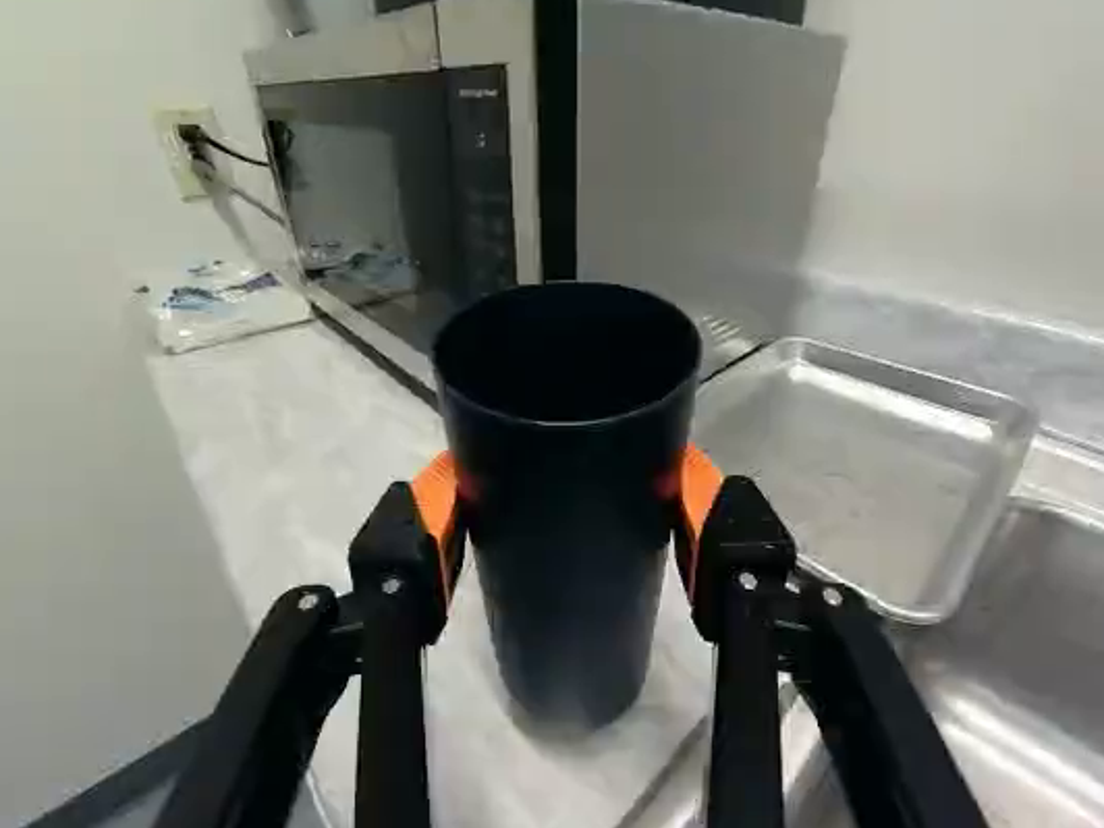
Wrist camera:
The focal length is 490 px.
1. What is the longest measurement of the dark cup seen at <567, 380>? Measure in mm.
about 171 millimetres
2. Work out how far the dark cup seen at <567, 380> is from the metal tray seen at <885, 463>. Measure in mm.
about 348 millimetres
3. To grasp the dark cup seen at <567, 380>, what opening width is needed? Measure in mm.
about 61 millimetres
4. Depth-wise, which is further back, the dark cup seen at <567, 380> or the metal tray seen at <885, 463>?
the metal tray
